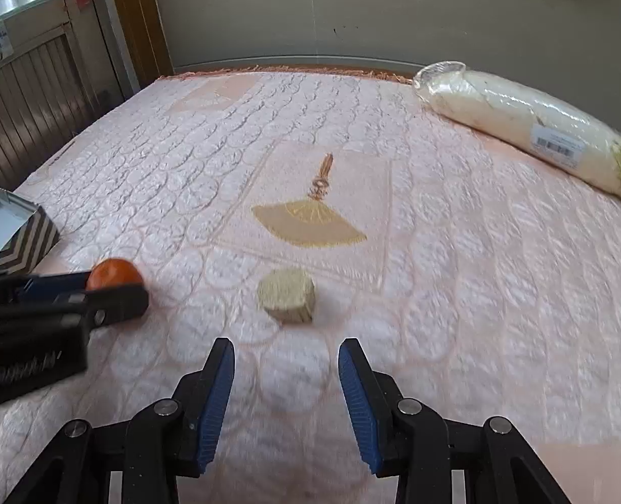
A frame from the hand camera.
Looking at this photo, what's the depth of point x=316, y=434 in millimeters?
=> 112 millimeters
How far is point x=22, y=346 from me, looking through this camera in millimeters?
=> 54 millimeters
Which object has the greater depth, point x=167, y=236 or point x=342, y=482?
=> point x=167, y=236
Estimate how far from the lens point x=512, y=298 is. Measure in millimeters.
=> 151 millimeters
